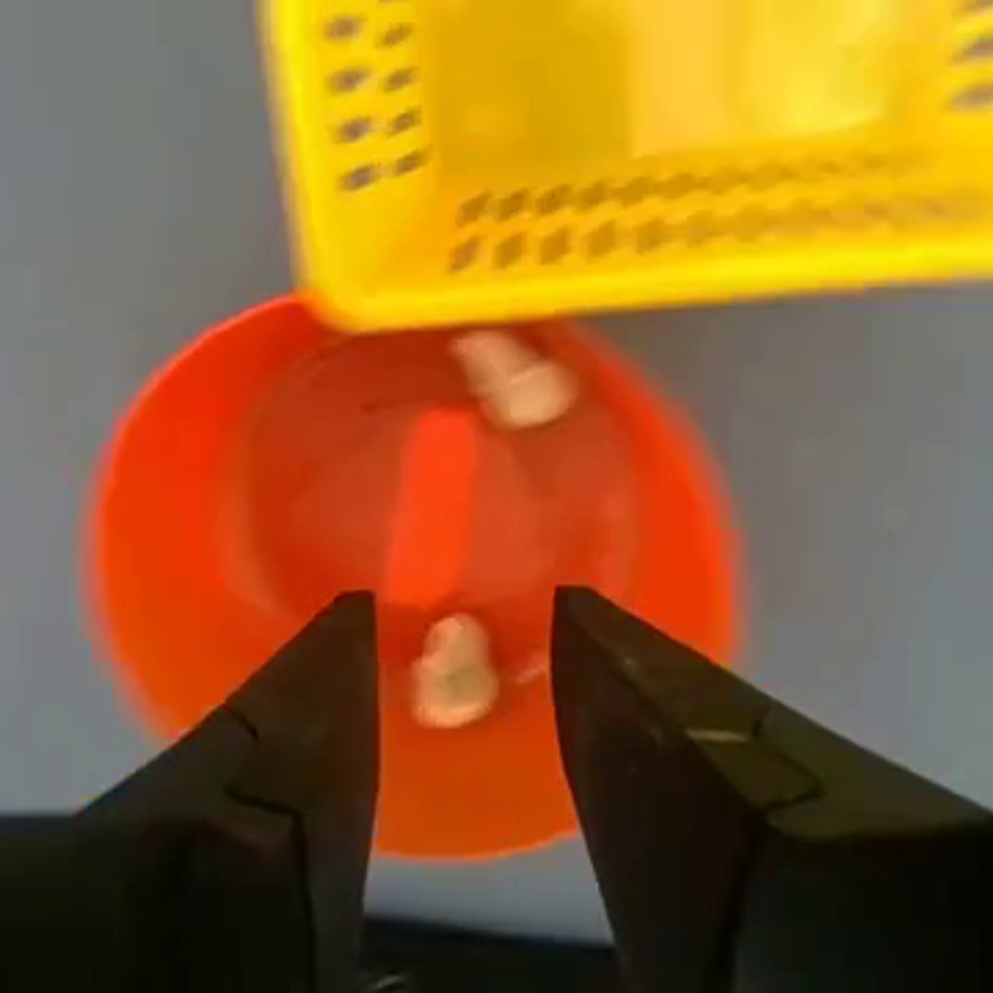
Q: Estimate the small white trinket's real width, not how big it looks in the image.
A: Around 1.9 centimeters
Q: Please estimate how far the orange bowl at (x=409, y=566) lies from the small white trinket at (x=453, y=671).
A: Around 2.6 centimeters
